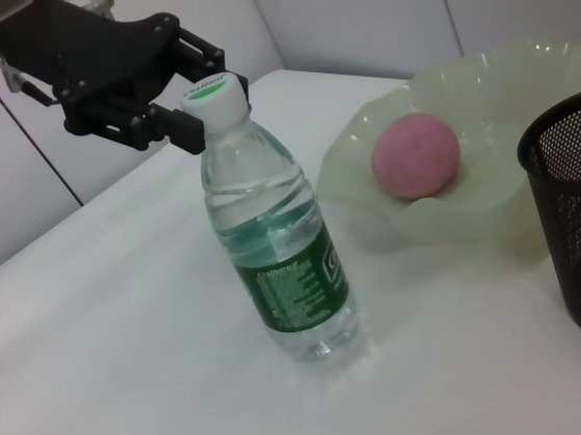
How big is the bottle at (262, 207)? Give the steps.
Actual size ≈ 18.7 cm
Endpoints: (196, 84), (337, 348)
Size in the image = sqrt((337 - 196)^2 + (348 - 84)^2) = 299 px
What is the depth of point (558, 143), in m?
0.328
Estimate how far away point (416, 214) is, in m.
0.397
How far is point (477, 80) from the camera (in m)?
0.517
